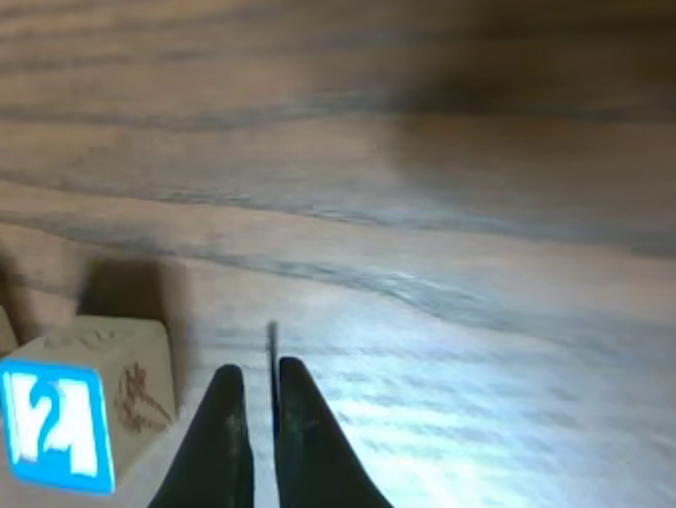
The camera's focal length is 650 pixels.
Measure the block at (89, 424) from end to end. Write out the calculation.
Real size: about 4.4 cm
Edges: (80, 316), (96, 492)
Size in the image = sqrt((96 - 80)^2 + (492 - 316)^2) = 177 px
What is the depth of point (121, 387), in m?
0.15
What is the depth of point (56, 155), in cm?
17.1
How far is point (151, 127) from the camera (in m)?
0.16
